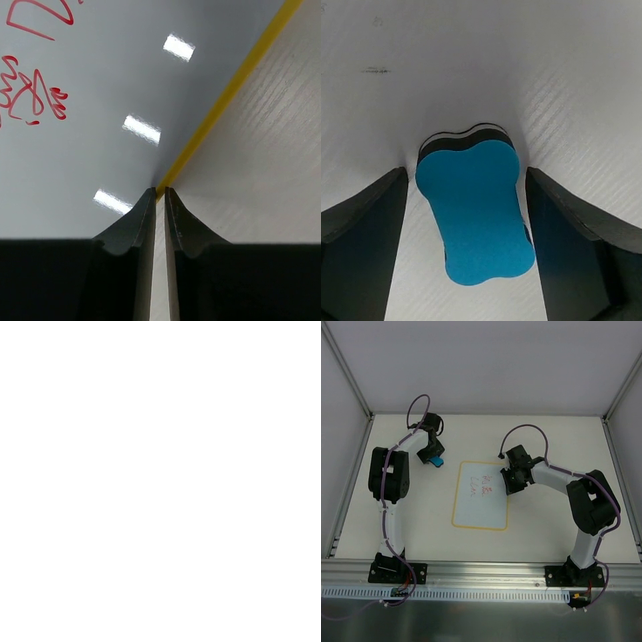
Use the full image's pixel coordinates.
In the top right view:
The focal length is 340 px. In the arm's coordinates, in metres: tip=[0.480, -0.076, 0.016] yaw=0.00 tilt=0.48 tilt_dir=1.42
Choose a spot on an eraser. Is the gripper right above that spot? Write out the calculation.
Eraser: at (475, 208)
Where the gripper would land: (464, 175)
Gap right in the picture ≈ 0.003 m
Gap up in the picture ≈ -0.007 m
Picture right, in the arm's axes = (cos(yaw), sin(yaw)) = (cos(0.00), sin(0.00)) = (1.000, 0.000)
Picture up, in the arm's axes = (-sin(yaw), cos(yaw)) = (0.000, 1.000)
Move = gap right × picture right + gap up × picture up = 0.003 × (1.000, 0.000) + (-0.007) × (0.000, 1.000) = (0.003, -0.007) m
Target = tip + move = (0.480, -0.076) + (0.003, -0.007) = (0.483, -0.083) m
Distance to move = √(0.003² + (-0.007)²) = 0.008 m
Lined up (within 0.02 m)? 0.008 < 0.02, so yes
